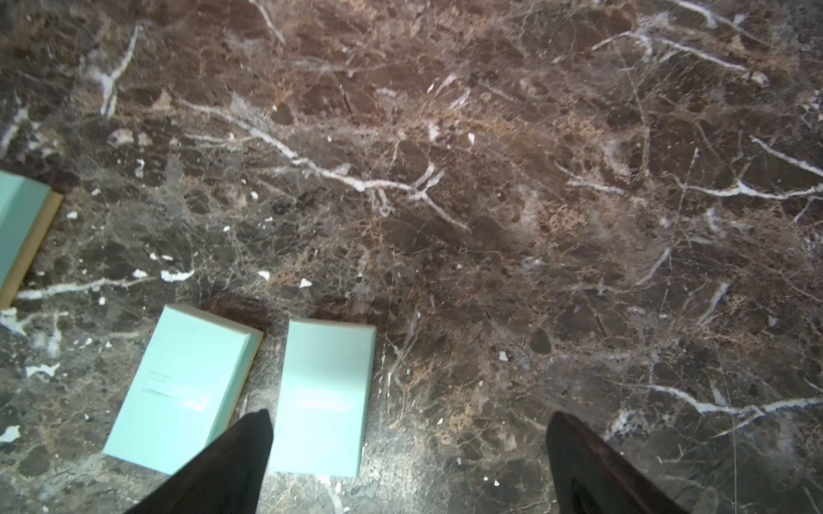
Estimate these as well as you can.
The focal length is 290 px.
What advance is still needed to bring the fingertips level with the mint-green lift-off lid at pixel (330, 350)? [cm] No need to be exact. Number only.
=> 7
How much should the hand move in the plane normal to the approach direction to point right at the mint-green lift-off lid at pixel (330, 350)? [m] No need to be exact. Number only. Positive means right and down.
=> -0.05, 0.03
